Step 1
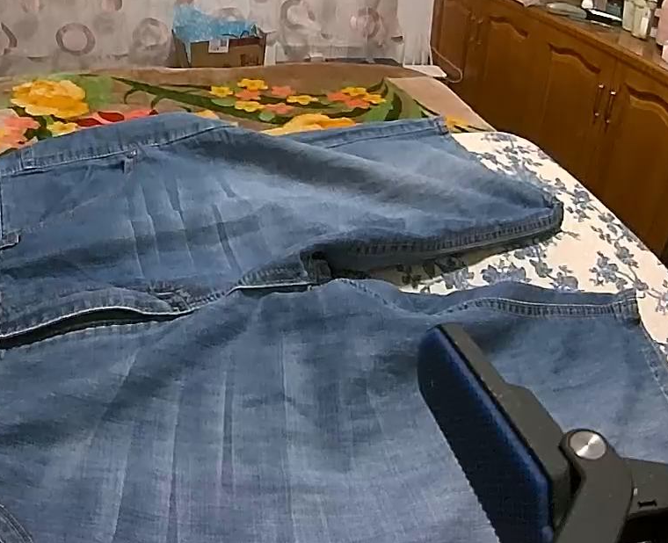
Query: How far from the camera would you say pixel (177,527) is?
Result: 21.7 cm
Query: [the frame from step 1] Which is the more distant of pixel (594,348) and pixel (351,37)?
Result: Pixel (351,37)
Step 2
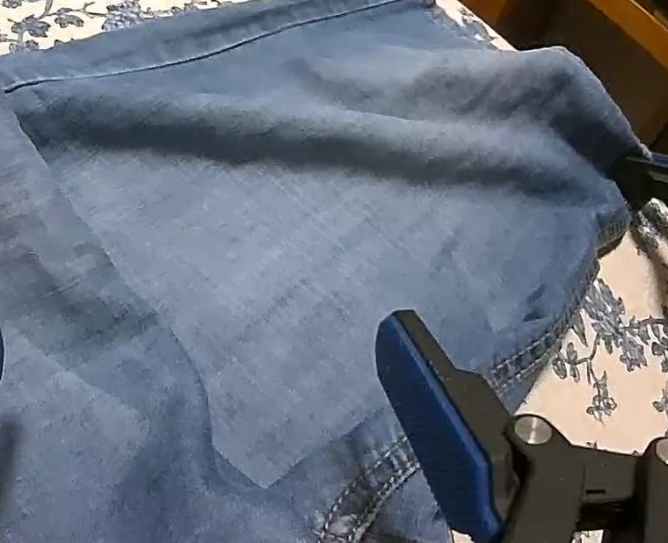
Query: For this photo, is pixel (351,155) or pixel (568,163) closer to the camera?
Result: Pixel (351,155)
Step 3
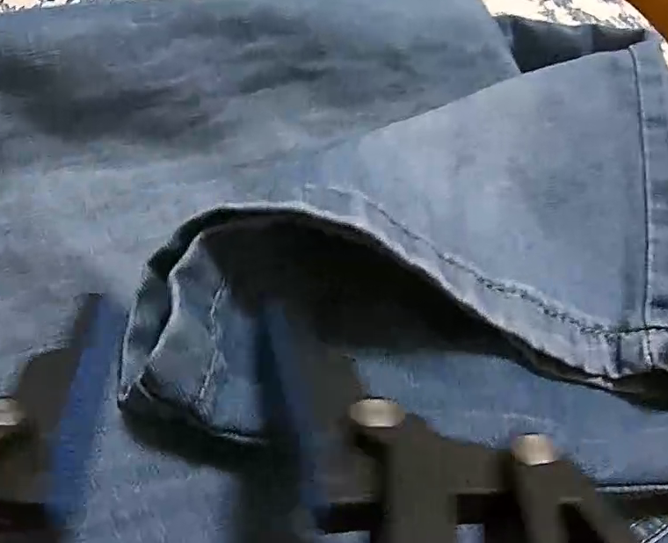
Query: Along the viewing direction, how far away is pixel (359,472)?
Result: 7.6 cm
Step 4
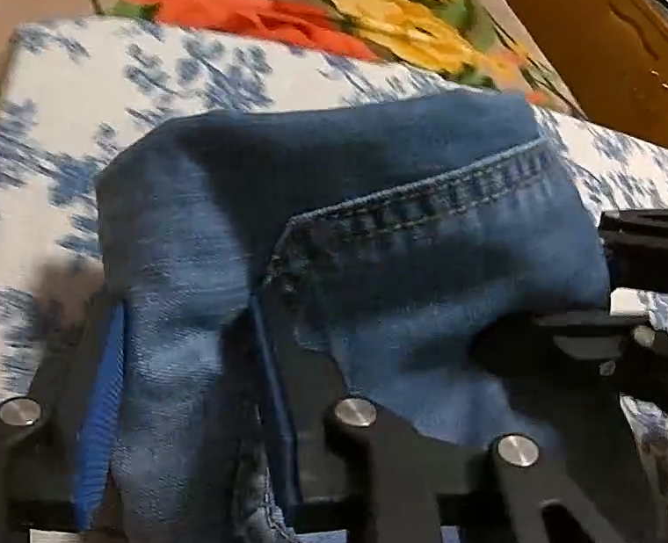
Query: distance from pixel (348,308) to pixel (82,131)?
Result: 12.1 cm
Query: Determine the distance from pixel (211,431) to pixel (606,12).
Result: 184.6 cm
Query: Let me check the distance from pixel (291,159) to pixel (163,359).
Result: 5.2 cm
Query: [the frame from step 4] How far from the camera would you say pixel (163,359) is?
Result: 11.3 cm
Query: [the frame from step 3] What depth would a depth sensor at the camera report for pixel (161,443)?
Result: 10.8 cm
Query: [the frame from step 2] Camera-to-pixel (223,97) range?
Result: 20.7 cm
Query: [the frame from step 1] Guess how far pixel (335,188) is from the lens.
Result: 46.7 cm
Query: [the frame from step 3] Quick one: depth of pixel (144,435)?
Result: 10.7 cm
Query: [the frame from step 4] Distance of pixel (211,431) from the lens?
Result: 11.5 cm
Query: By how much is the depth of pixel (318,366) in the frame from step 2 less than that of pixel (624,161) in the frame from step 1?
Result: 129.0 cm
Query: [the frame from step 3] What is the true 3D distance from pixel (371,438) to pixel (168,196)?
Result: 8.4 cm
